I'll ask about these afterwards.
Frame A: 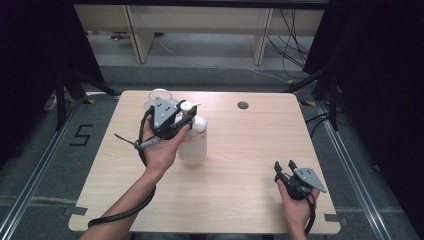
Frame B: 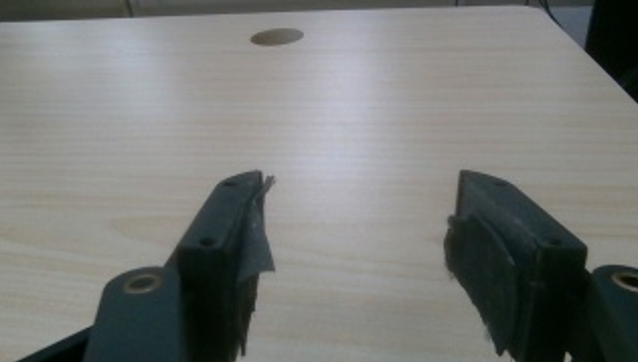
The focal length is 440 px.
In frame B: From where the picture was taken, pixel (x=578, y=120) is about 26.6 cm away.
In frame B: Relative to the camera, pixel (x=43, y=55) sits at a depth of 43.6 cm.
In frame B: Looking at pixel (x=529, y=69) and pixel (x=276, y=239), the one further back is pixel (x=529, y=69).
